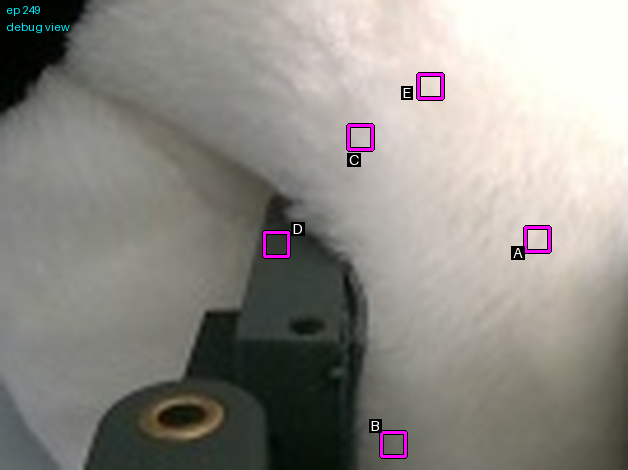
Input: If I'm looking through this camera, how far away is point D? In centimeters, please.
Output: The camera is 8.7 centimetres from point D.
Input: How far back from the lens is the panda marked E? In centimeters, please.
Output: 8.3 centimetres, roughly.
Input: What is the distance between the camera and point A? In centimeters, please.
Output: Around 8.3 centimetres.
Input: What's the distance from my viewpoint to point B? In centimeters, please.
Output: Somewhere near 8.8 centimetres.
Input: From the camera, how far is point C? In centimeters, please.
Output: 8.4 centimetres, roughly.
